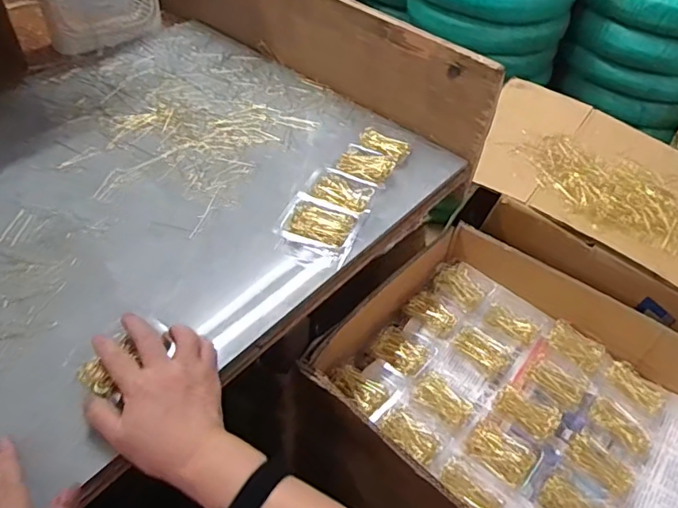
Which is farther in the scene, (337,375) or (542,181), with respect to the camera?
(542,181)

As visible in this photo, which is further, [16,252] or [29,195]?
[29,195]

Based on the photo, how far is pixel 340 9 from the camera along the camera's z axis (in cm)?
80.1

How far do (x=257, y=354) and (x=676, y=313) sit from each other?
2.083 feet

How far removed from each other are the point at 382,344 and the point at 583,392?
258 millimetres

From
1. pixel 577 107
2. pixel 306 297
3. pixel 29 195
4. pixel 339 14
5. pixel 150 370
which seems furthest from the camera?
pixel 577 107

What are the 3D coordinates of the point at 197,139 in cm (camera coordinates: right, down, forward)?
(-20.4, -16.5, 76.9)

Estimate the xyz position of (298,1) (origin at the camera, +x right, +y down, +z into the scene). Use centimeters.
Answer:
(-6.4, -39.6, 83.3)

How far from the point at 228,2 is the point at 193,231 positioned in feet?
1.66

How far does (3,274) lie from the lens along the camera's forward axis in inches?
22.51

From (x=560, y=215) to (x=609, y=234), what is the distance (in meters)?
0.07

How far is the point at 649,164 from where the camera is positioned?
0.95 metres

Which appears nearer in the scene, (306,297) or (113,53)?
(306,297)

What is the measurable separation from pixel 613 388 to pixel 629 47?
1058 mm

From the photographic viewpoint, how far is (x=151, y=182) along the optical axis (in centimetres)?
69.9

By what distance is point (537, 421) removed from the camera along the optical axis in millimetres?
626

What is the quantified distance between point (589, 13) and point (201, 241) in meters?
1.28

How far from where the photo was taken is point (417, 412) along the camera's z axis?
0.64 m

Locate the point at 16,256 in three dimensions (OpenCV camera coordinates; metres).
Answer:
(-0.358, 0.003, 0.591)

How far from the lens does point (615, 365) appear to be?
696 millimetres

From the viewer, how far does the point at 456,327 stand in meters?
0.72

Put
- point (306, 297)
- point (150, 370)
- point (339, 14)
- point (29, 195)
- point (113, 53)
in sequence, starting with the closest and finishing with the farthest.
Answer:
point (150, 370) < point (306, 297) < point (29, 195) < point (339, 14) < point (113, 53)

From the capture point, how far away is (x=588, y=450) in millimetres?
617
